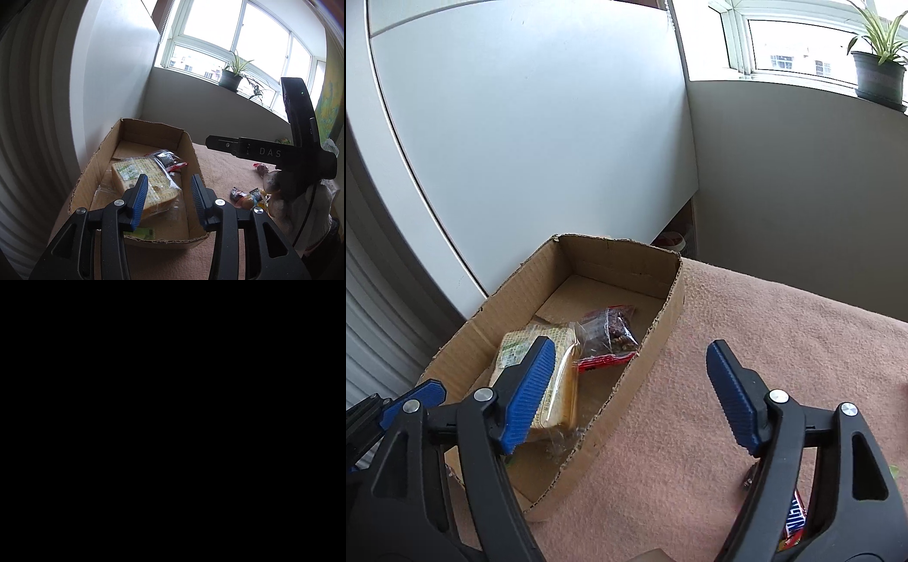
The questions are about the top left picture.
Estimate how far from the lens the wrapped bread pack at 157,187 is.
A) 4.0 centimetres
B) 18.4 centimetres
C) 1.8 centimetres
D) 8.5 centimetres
B
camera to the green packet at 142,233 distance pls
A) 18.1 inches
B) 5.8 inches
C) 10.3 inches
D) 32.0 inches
B
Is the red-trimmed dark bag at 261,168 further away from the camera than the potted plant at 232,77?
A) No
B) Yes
A
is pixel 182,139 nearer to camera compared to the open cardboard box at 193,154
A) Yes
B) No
B
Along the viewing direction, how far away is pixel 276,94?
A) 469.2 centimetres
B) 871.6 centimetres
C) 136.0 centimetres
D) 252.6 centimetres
C
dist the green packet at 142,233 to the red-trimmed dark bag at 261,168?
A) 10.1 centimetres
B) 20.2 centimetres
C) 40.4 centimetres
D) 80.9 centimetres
C
